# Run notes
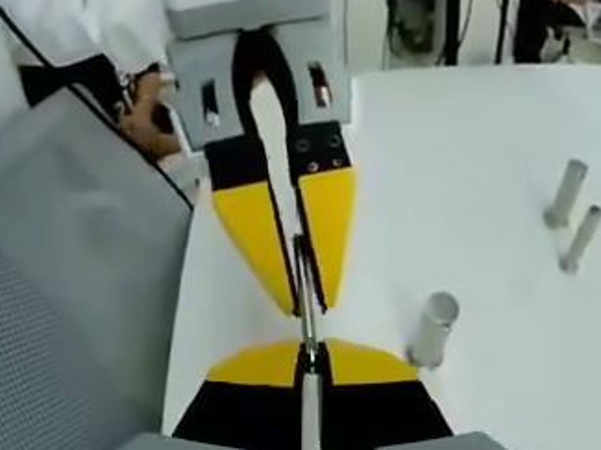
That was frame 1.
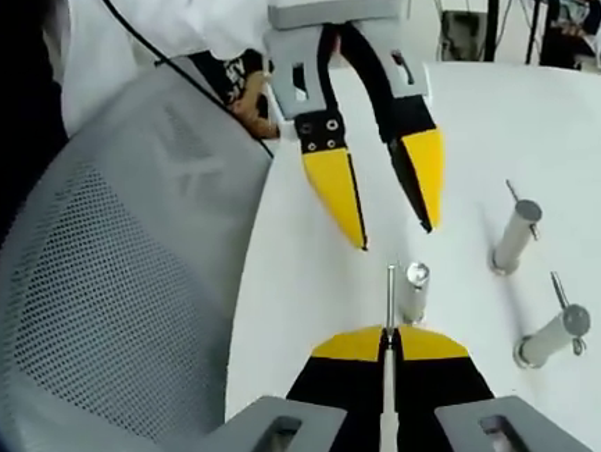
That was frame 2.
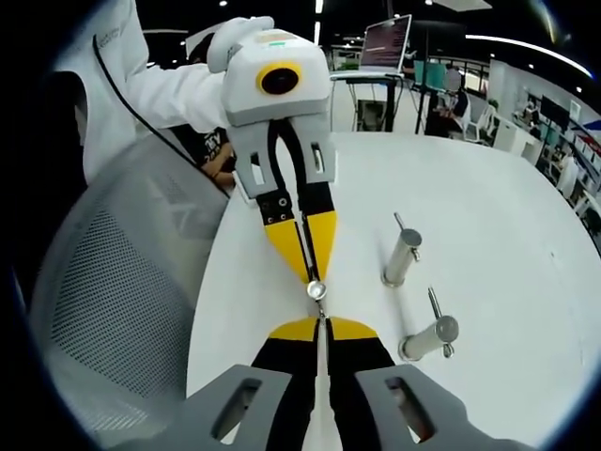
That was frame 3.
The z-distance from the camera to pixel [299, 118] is 13.9 cm.
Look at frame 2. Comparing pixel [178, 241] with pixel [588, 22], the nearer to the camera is pixel [178, 241].
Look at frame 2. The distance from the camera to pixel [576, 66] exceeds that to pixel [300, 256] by 93.7 cm.
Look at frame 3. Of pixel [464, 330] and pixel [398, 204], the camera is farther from pixel [398, 204].
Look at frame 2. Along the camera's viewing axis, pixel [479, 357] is 15.2 cm out.
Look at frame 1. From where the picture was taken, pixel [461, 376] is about 22.9 cm away.
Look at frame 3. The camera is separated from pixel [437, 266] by 19.5 cm.
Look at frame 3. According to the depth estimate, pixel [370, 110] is 207.6 cm from the camera.
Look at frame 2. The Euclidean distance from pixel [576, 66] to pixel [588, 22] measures 38.7 cm.
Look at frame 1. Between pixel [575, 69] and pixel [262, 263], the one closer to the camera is pixel [262, 263].
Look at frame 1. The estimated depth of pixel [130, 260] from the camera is 29.3 cm.
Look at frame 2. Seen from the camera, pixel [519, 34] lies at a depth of 122.6 cm.
